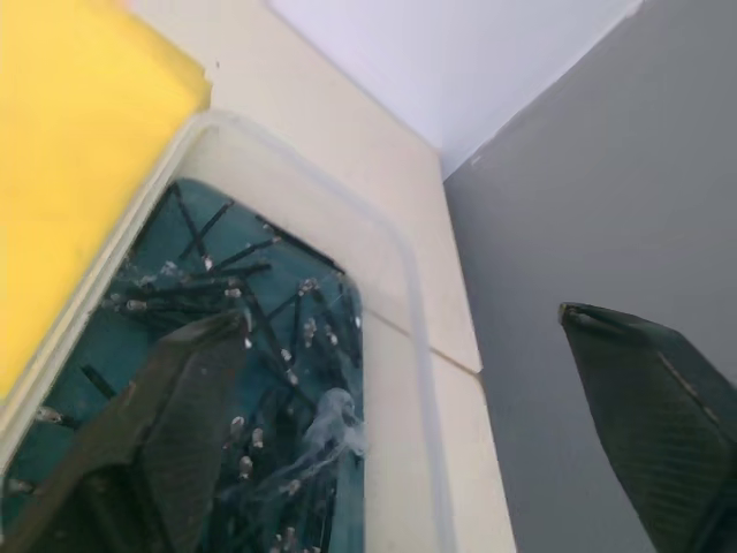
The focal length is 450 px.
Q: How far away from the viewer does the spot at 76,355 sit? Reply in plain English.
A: The spot at 76,355 sits about 15.2 cm away.
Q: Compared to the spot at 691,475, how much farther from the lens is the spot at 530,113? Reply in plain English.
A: Around 53.8 cm, I think.
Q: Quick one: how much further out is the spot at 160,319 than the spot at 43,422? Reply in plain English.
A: Around 4.8 cm, I think.
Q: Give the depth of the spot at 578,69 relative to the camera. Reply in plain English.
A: It's 56.4 cm away.
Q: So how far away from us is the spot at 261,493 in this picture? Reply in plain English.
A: Roughly 17.5 cm.
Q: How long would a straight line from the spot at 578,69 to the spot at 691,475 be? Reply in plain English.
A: Looks like 61.9 cm.
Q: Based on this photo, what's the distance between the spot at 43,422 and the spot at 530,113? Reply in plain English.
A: Roughly 62.4 cm.
